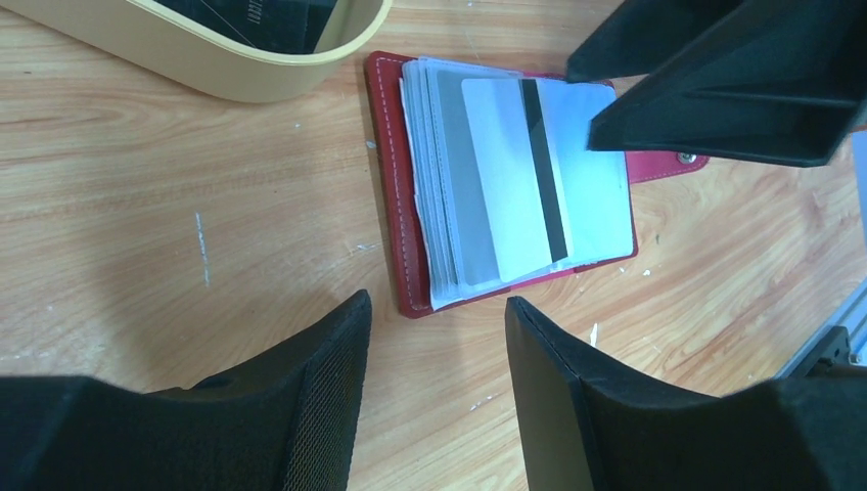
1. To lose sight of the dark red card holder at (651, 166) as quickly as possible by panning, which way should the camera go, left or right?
Left.
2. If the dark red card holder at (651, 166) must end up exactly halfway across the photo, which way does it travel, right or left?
Left.
